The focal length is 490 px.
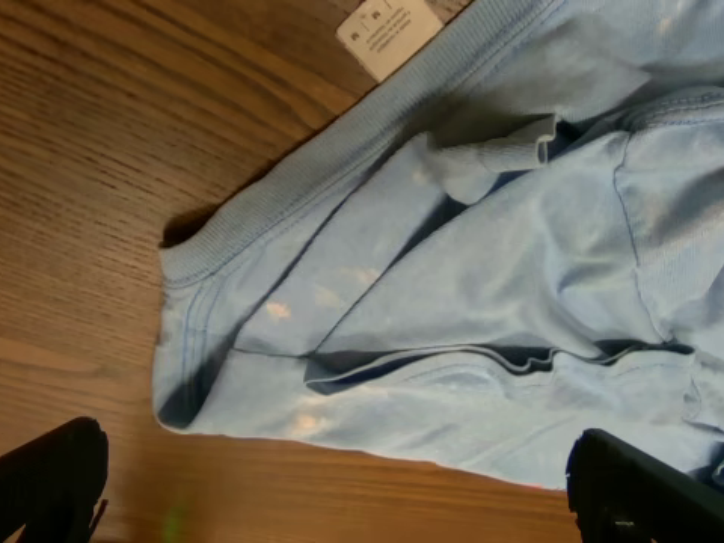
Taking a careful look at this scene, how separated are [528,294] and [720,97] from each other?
102 mm

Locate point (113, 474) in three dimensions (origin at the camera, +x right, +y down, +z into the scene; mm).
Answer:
(-143, 117, 274)

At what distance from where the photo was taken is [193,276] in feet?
0.638

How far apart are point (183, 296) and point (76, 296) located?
0.045m

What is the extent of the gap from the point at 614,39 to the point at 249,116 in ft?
0.410

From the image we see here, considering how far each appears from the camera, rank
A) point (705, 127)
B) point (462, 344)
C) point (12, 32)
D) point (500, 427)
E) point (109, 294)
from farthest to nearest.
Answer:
point (500, 427) > point (462, 344) > point (109, 294) > point (705, 127) > point (12, 32)

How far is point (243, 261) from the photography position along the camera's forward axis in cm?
19.5

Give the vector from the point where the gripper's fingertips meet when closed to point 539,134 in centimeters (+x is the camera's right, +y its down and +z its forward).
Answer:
(6.0, -7.6, 5.9)

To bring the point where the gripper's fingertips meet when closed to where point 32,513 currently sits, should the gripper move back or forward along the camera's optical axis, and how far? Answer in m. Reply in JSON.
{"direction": "back", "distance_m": 0.023}

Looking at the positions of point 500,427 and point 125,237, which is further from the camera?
point 500,427

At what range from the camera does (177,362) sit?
0.226m

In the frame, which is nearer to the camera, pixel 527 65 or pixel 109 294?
pixel 527 65

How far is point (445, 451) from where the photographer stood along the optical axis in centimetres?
28.3

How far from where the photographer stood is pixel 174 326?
0.210 meters

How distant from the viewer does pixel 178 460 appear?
273 millimetres

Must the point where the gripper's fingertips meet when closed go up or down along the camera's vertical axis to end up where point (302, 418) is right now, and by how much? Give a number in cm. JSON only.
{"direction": "down", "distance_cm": 4.1}

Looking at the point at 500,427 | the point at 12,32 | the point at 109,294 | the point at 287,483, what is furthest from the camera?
the point at 287,483

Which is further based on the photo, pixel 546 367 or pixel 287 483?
pixel 287 483

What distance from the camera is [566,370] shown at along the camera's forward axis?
25.4cm

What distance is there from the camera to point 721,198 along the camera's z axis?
0.610 feet

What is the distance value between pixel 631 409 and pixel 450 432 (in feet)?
0.335

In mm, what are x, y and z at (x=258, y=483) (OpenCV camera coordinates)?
(-63, 129, 296)

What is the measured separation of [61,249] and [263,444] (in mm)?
151

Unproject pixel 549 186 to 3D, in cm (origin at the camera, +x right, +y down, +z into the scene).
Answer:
(7.1, -3.2, 18.8)

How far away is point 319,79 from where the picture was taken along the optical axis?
16.1 centimetres

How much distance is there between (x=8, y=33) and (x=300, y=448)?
0.233 meters

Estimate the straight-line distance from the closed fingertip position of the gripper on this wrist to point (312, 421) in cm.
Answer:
16.5
